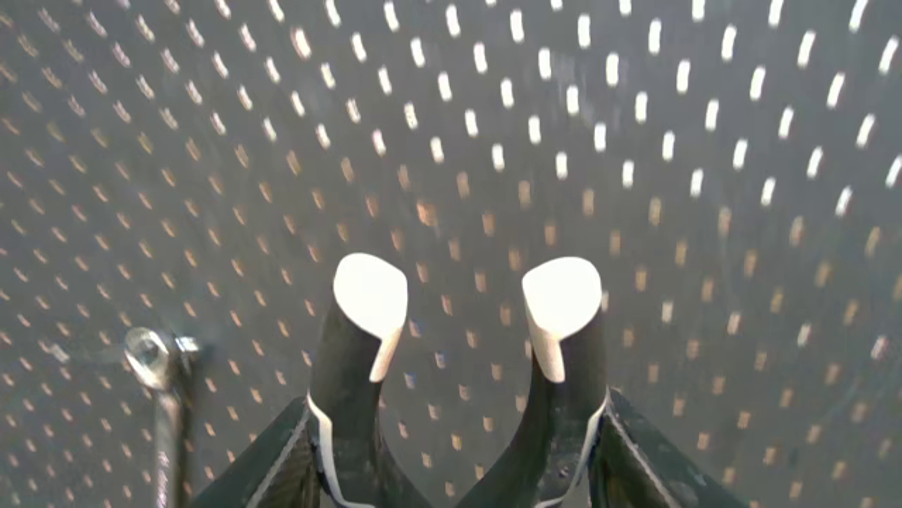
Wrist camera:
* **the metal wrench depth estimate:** 0.239 m
